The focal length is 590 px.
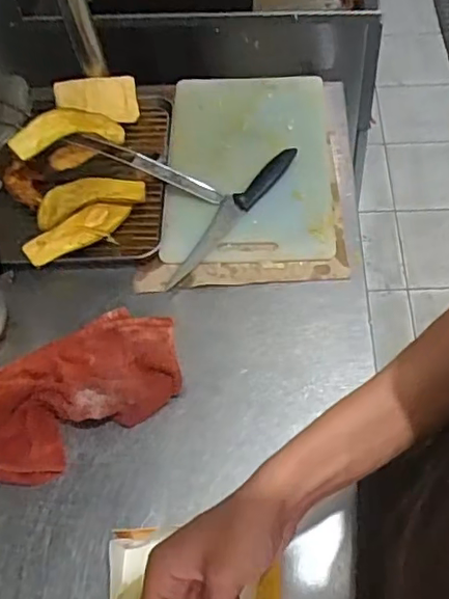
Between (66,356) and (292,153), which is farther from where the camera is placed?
(292,153)

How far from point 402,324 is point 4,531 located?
49.39 inches

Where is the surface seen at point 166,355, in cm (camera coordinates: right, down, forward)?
(-6.6, 6.6, 69.5)

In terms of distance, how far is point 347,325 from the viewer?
2.314ft

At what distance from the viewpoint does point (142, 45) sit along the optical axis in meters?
1.039

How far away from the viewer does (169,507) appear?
610 millimetres

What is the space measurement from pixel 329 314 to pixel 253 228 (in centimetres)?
15.7

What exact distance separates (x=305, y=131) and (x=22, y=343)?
0.492 m

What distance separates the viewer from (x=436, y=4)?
2335 mm

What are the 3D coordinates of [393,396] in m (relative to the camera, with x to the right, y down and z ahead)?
(0.122, 0.069, 0.409)

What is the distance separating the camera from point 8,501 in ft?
2.090

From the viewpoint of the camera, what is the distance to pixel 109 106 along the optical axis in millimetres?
895

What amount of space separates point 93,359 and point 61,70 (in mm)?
825

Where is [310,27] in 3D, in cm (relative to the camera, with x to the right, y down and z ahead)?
(14.7, -45.6, 99.5)

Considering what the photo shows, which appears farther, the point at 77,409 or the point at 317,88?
the point at 317,88

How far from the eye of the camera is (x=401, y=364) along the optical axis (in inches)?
16.51

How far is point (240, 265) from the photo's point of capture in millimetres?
761

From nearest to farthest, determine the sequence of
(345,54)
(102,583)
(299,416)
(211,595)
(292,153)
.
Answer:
1. (211,595)
2. (102,583)
3. (299,416)
4. (292,153)
5. (345,54)

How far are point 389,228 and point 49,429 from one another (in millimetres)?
1388

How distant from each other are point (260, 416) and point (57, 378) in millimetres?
238

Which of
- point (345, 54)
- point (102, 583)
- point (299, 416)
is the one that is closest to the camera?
point (102, 583)

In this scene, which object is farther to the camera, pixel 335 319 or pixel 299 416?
pixel 335 319

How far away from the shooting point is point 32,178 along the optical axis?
0.846 metres
